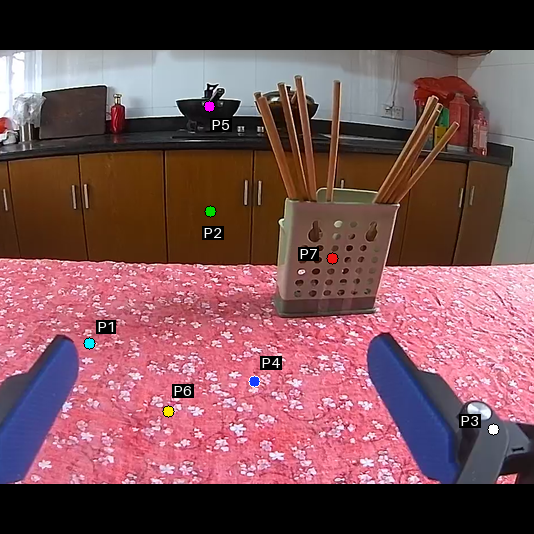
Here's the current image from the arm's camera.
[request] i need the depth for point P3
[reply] That's 6.4 centimetres.
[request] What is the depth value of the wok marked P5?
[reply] 143.5 centimetres from the camera.
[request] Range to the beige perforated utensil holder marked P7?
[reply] Maybe 39.6 centimetres.
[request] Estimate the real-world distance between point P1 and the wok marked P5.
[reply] Around 136.6 centimetres.
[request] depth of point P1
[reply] Maybe 32.8 centimetres.
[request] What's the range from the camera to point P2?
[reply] Roughly 148.0 centimetres from the viewpoint.
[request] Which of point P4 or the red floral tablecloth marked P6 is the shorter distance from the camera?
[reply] The red floral tablecloth marked P6.
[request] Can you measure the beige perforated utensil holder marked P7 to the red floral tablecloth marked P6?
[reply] That's roughly 24.0 centimetres.
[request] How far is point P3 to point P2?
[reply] My estimate is 147.2 centimetres.
